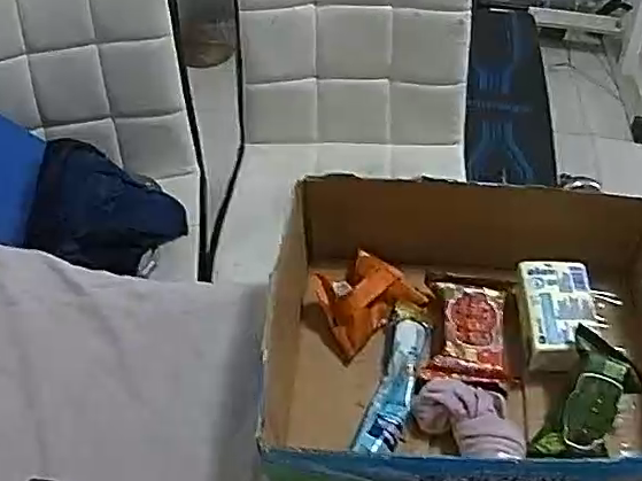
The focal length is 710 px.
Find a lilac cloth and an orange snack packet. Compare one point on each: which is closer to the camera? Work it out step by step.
Lilac cloth: pixel (472, 411), depth ≈ 47.4 cm
Orange snack packet: pixel (357, 302), depth ≈ 53.0 cm
Depths: 47.4 < 53.0
Closer: lilac cloth
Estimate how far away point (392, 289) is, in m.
0.560
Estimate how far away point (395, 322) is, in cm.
54.7
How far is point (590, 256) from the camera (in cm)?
56.9
